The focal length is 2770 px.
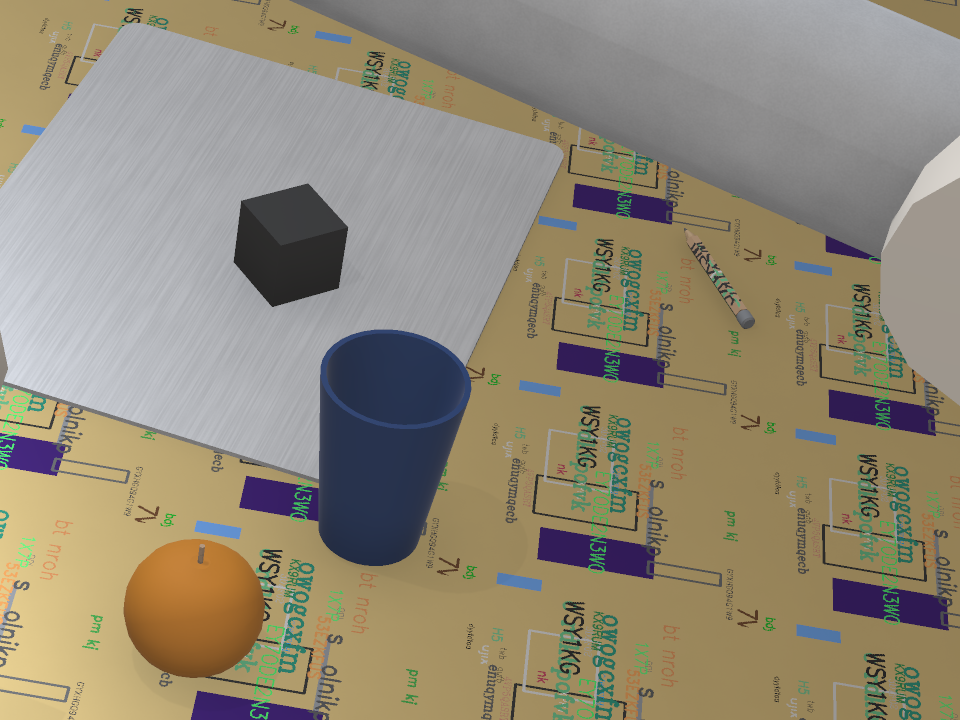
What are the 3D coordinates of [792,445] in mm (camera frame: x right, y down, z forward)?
(167, 46, 1477)

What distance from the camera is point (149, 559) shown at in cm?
126.4

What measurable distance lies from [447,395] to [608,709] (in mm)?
169

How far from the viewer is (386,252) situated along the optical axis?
5.072 ft

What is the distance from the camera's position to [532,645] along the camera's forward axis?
1332 millimetres

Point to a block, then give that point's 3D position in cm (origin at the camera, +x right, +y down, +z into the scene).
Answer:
(290, 244), at (-10.1, -6.1, 147.0)

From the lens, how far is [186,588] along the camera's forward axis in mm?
1245

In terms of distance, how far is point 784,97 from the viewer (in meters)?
0.84

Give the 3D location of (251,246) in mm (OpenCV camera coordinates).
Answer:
(-123, -61, 1495)

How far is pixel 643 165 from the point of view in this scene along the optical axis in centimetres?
165.5

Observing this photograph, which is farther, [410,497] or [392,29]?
[410,497]

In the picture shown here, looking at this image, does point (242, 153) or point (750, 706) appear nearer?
point (750, 706)

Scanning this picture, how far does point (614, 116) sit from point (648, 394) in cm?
63.8

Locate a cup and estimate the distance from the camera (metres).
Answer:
(381,458), 1.296 metres

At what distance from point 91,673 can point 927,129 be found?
0.58 meters

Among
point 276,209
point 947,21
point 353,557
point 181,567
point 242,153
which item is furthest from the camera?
point 947,21

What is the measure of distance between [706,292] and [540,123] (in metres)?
0.17

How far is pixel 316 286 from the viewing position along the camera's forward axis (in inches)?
59.19

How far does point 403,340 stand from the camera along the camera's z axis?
1336 mm
